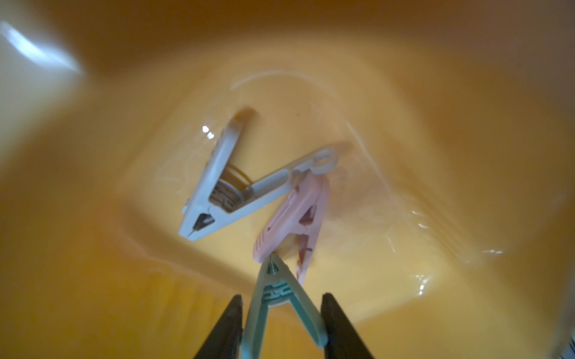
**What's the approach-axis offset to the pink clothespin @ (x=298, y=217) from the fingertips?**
19 mm

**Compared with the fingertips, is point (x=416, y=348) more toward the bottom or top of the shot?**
bottom

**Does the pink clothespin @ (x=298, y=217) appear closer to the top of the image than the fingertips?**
yes

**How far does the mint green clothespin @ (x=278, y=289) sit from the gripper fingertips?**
6 mm

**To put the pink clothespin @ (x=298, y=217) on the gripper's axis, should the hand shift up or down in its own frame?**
up

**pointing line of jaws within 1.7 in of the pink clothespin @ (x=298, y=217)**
yes

